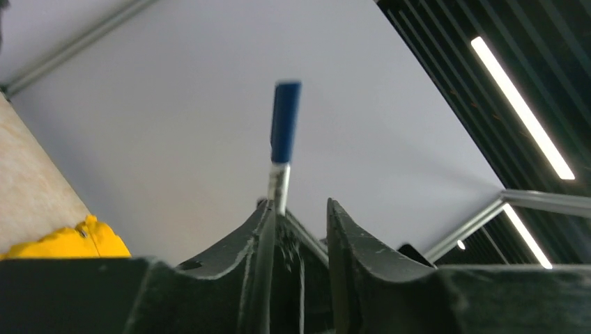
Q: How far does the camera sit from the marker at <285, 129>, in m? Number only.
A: 0.146
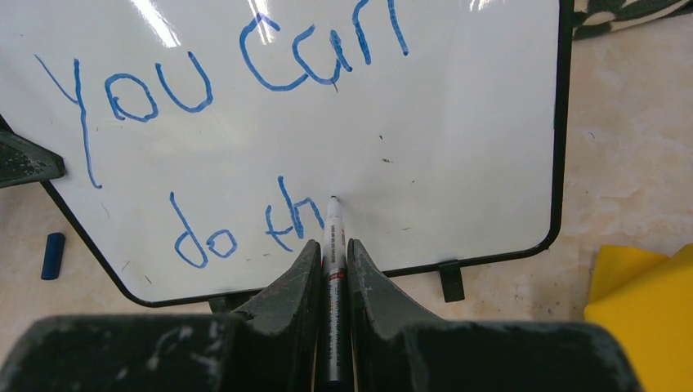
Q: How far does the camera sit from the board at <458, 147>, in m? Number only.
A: 0.187
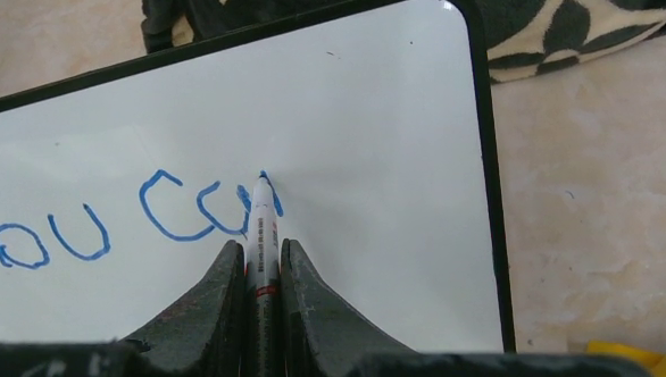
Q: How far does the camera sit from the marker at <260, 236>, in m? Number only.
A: 0.144
